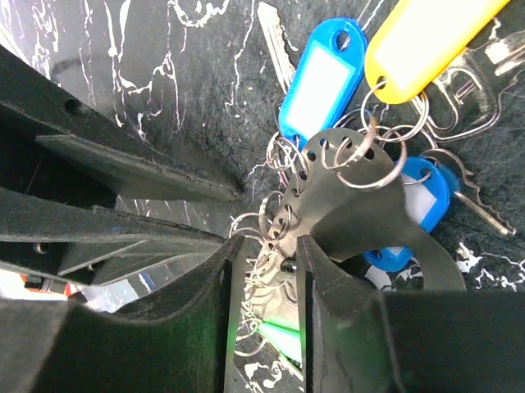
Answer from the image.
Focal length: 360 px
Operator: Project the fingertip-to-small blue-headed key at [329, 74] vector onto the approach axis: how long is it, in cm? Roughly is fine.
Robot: 2cm
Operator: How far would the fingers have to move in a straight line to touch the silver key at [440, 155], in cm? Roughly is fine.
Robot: 8cm
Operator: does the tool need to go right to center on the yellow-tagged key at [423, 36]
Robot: yes
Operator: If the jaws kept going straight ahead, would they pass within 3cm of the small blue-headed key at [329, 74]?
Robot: no
